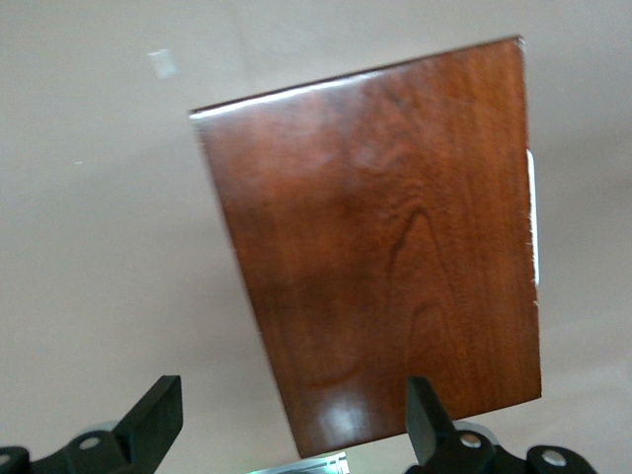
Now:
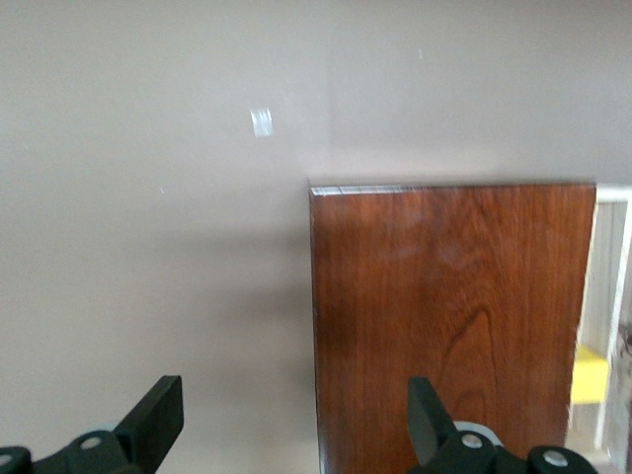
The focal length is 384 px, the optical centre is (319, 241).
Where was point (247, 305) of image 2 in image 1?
[201, 266]
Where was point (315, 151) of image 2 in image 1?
[231, 84]
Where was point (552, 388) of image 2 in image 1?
[514, 283]
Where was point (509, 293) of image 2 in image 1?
[444, 187]
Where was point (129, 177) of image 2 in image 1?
[40, 154]
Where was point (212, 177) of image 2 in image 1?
[128, 136]
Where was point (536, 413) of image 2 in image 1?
[502, 312]
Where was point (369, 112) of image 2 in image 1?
[280, 26]
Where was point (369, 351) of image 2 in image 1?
[304, 281]
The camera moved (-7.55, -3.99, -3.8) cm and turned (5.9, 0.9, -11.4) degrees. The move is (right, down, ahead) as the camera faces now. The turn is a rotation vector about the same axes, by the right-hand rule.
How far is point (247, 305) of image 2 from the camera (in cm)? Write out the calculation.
Same point in image 1: (201, 266)
Lens distortion: small
Without the rotation = (201, 266) rotated by (-5.9, -0.9, 11.4) degrees = (187, 281)
Parallax in x = 187 - 247 = -60 px
Pixels from centre = 187 - 319 = -132 px
Depth = (focal length · move right - pixels from centre · move ahead) / parallax = (384 · (-7.55) - (-132) · (-3.8)) / (-60) = (-2899.2 - 501.6) / (-60) = -3400.8 / (-60) = 56.7 cm
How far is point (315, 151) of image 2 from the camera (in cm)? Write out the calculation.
Same point in image 1: (231, 84)
Lens distortion: small
Without the rotation = (231, 84) rotated by (-5.9, -0.9, 11.4) degrees = (256, 114)
Parallax in x = 256 - 315 = -59 px
Pixels from centre = 256 - 319 = -63 px
Depth = (focal length · move right - pixels from centre · move ahead) / parallax = (384 · (-7.55) - (-63) · (-3.8)) / (-59) = (-2899.2 - 239.4) / (-59) = -3138.6 / (-59) = 53.2 cm
